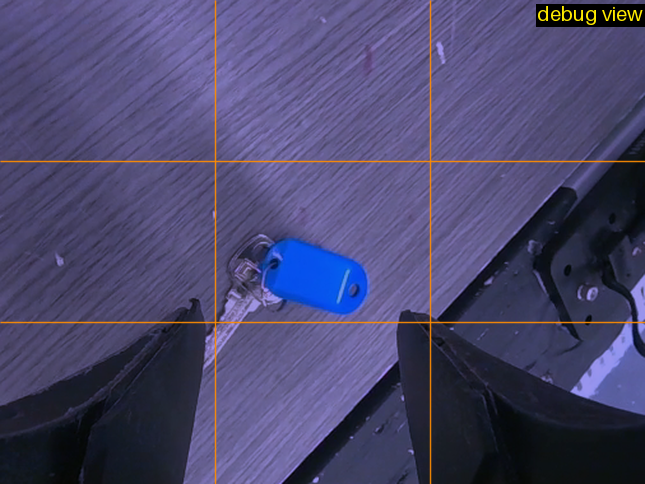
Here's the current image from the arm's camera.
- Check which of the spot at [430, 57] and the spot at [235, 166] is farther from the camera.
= spot at [430, 57]
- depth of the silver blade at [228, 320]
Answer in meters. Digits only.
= 0.177
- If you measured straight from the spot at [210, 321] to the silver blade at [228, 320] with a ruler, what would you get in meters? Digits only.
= 0.006
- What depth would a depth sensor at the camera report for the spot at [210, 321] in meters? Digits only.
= 0.175
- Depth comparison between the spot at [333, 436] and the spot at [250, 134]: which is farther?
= spot at [333, 436]
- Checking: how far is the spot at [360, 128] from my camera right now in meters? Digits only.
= 0.189
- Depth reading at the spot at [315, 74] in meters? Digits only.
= 0.176
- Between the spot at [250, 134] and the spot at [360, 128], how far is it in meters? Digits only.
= 0.044
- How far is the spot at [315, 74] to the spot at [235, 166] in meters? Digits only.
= 0.043
